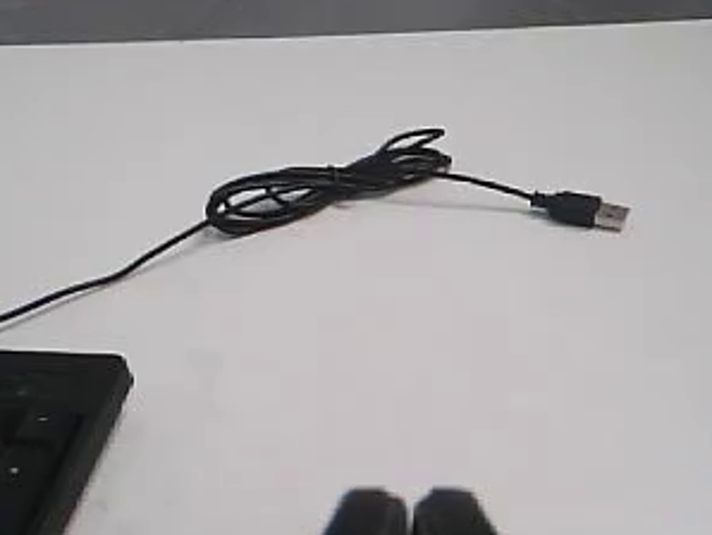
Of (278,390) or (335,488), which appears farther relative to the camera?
(278,390)

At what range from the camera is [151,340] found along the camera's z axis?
1.469ft

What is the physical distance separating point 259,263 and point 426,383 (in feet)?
0.348

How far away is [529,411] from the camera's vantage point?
0.397 meters

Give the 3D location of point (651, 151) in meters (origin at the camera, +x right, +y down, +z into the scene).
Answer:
(0.137, -0.054, 0.544)

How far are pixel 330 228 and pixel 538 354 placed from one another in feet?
0.405

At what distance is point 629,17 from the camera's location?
1.133 metres

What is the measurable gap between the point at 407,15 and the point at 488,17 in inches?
3.05

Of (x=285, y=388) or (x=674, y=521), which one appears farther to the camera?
(x=285, y=388)

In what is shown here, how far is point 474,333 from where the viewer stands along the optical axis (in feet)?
1.432

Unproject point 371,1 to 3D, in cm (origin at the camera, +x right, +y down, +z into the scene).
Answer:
(1.5, -25.3, 112.8)

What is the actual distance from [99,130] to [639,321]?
300 mm

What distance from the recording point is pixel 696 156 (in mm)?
537

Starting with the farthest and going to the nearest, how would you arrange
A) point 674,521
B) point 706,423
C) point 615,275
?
point 615,275, point 706,423, point 674,521

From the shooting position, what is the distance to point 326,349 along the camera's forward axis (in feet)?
1.426

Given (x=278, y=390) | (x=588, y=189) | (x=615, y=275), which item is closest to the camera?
(x=278, y=390)

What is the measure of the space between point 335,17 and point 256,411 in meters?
0.787

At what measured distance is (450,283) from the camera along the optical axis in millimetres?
466

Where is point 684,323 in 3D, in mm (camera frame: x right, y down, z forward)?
(122, 21, 433)

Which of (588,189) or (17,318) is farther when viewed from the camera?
(588,189)

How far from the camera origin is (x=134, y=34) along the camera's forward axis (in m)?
1.164

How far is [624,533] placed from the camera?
34.8 centimetres

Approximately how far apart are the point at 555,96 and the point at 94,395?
312 mm
